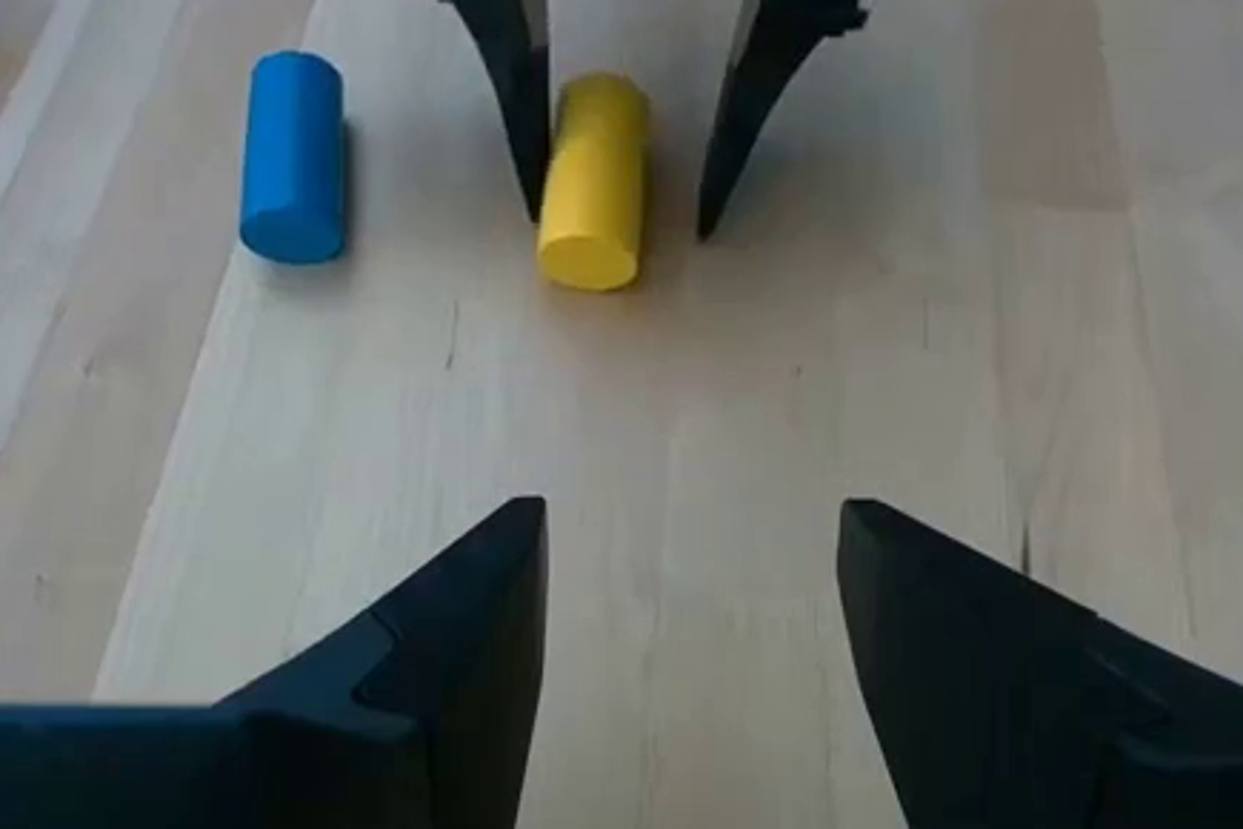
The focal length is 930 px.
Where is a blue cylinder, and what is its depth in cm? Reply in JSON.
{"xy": [295, 155], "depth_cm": 27.0}
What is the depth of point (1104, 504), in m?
0.254
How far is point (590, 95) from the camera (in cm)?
28.1
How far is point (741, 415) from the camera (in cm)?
26.5
